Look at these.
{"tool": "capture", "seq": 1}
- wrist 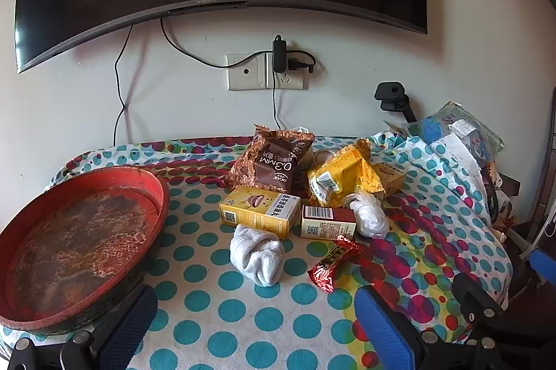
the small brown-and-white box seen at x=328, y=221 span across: 4 cm.
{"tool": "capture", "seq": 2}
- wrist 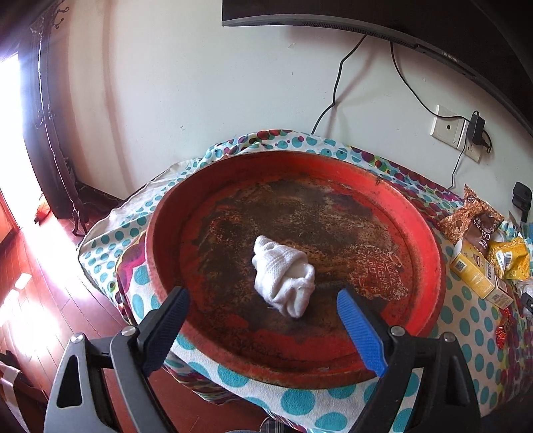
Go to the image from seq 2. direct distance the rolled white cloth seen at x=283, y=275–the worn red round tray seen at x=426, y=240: 19 cm.
